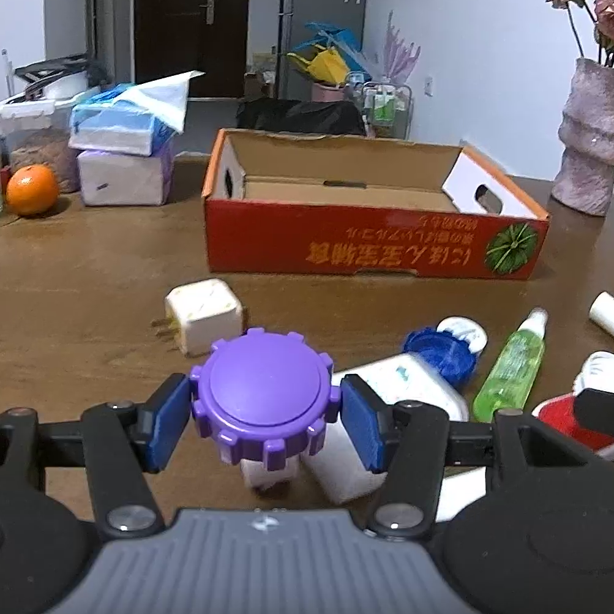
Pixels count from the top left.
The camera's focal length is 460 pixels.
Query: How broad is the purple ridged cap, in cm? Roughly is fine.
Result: I'd estimate 5 centimetres.
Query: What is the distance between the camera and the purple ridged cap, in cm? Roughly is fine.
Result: Approximately 14 centimetres.
